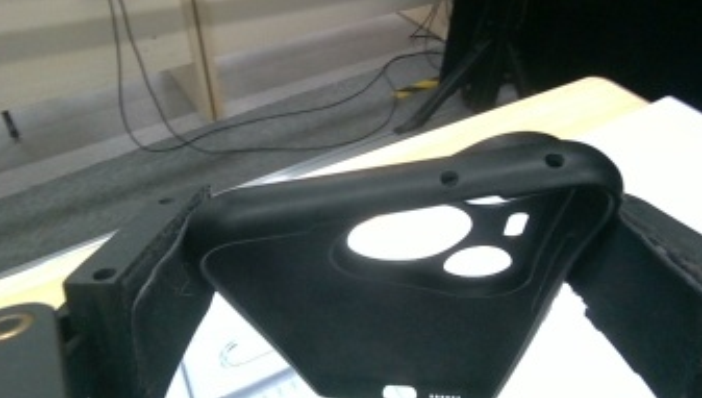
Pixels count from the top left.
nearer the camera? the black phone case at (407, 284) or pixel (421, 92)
The black phone case at (407, 284).
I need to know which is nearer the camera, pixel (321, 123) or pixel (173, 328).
Pixel (173, 328).
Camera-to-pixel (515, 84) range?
About 1.59 m.
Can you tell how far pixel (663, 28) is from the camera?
About 1.08 m.
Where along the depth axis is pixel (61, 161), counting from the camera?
About 1.47 m.
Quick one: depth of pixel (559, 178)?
About 0.08 m.
